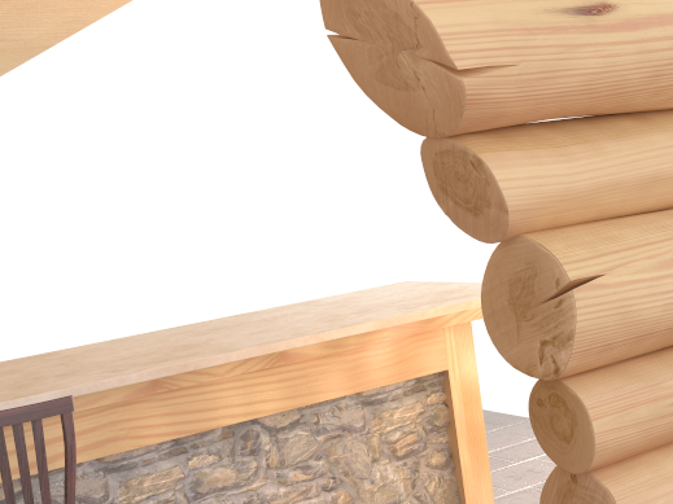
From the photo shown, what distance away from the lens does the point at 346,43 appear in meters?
3.42

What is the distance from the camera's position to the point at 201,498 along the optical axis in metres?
4.64

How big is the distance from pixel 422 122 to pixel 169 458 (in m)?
1.93

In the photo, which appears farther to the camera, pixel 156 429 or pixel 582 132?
pixel 156 429

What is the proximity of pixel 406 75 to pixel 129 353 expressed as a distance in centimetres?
216

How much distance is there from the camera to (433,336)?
5.13 meters

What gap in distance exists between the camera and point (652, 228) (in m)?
3.57

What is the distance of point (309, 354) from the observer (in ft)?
15.6

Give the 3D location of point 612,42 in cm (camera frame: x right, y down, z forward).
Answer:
(82, -62, 338)

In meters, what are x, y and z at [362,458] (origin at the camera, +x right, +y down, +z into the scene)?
(0.11, 0.90, 4.99)

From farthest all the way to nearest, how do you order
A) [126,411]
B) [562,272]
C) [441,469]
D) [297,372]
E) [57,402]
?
[441,469]
[297,372]
[126,411]
[57,402]
[562,272]

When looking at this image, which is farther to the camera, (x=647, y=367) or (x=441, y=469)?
(x=441, y=469)

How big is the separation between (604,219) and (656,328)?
0.39m

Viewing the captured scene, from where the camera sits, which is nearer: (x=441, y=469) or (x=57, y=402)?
(x=57, y=402)

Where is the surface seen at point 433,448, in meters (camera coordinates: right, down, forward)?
(0.45, 0.90, 5.23)

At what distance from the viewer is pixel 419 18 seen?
308 centimetres

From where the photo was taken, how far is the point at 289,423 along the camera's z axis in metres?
4.83

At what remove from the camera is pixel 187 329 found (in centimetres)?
546

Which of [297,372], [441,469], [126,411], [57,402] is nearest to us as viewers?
[57,402]

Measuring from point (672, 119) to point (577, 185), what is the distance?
535mm

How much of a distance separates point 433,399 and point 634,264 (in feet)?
6.27

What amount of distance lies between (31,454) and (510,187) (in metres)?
2.08

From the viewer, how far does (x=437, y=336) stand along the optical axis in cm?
514
